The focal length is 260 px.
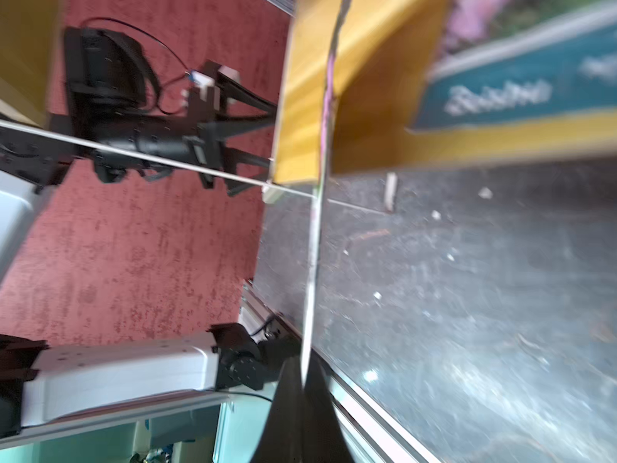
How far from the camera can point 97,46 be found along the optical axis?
0.820 ft

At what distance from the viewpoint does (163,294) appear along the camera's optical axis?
2.060 feet

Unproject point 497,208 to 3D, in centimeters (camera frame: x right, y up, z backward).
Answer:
(16.4, 1.9, -23.1)

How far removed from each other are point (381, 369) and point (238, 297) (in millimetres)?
507

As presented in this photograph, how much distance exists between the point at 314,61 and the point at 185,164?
6.87 inches

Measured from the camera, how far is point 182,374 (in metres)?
0.323

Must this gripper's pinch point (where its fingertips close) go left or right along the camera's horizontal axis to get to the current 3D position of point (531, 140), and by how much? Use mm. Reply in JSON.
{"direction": "right", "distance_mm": 65}

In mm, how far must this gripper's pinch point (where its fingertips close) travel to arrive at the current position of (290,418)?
27

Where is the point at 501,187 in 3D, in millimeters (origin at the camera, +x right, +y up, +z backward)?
(167, 36, -230)

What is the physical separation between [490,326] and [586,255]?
0.081 m

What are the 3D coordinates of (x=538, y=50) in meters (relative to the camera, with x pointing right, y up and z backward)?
(0.065, 0.047, -0.074)

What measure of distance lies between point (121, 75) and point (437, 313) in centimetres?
39.7

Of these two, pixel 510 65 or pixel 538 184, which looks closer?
pixel 510 65

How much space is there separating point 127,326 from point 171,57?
590 millimetres

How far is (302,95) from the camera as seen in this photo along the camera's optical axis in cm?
20.8

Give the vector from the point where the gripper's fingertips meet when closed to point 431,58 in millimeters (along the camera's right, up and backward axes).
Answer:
(51, 113, -7)

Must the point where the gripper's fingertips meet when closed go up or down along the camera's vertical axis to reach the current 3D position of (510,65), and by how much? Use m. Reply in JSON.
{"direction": "up", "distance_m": 0.096}

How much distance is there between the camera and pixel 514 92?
0.079 m

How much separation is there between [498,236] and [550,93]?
0.189 metres

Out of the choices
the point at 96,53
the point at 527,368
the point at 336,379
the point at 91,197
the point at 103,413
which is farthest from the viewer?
the point at 91,197

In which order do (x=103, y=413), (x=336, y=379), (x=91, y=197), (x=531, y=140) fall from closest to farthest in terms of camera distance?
(x=531, y=140)
(x=103, y=413)
(x=336, y=379)
(x=91, y=197)

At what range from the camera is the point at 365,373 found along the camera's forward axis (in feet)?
1.096

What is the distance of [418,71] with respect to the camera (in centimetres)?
10.8

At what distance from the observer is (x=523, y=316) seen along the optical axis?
0.685 feet

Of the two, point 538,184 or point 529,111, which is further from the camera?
point 538,184

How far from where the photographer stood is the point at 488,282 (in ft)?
0.759

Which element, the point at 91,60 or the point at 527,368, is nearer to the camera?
the point at 527,368
